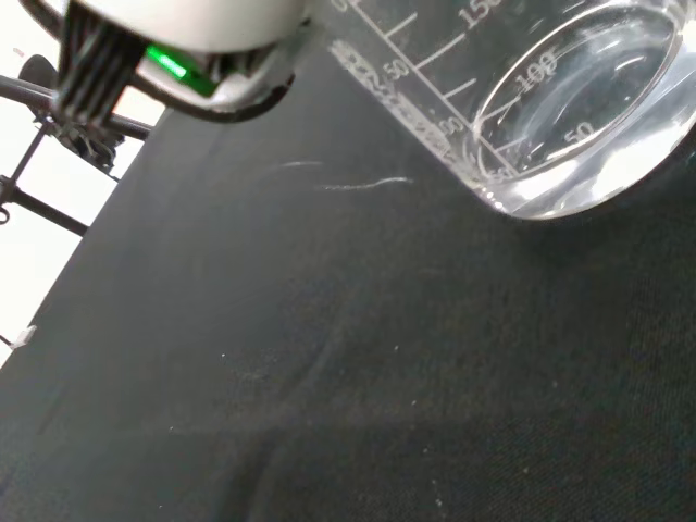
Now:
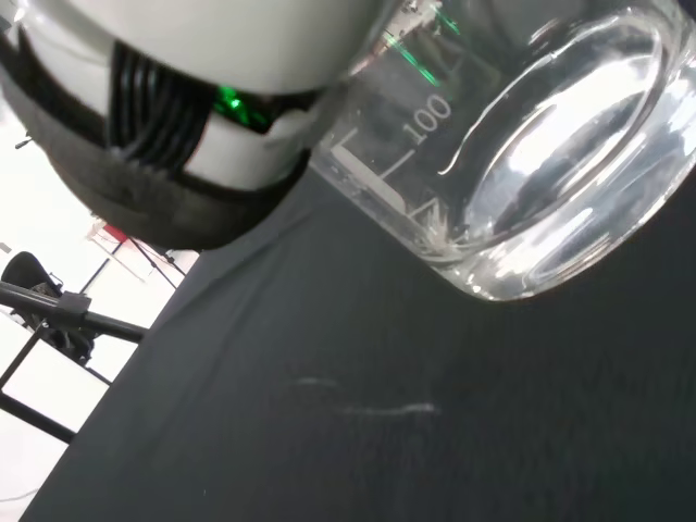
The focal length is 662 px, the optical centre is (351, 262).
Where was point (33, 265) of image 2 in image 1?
[47, 69]
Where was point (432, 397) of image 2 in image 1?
[406, 174]
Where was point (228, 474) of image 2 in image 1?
[217, 252]
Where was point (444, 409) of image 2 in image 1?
[416, 181]
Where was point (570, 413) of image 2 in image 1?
hidden
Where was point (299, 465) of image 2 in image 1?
[279, 240]
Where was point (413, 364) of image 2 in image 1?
[393, 140]
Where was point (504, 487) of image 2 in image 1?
[460, 247]
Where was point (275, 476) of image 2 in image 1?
[257, 251]
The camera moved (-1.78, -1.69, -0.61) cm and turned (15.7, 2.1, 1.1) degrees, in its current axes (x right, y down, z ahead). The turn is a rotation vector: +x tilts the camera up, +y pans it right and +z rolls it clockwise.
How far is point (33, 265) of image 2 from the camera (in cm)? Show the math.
In image 1: (47, 69)
Lens distortion: small
Without the rotation = (47, 69) rotated by (-15.7, -2.1, -1.1) degrees = (28, 260)
Shift in x = 28 − 33 = -5 px, too small to triangulate
Depth ≈ 293.3 cm
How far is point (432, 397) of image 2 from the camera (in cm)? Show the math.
In image 1: (406, 174)
Lens distortion: small
Without the rotation = (406, 174) rotated by (-15.7, -2.1, -1.1) degrees = (382, 356)
Shift in x = 382 − 432 = -50 px
Pixels from centre = 382 − 351 = 31 px
Depth = (focal length × move right − pixels from centre × move ahead) / shift = (662 × (-1.78) − 31 × (-0.61)) / (-50) = (-1178.36 − (-18.91)) / (-50) = -1159.45 / (-50) = 23.2 cm
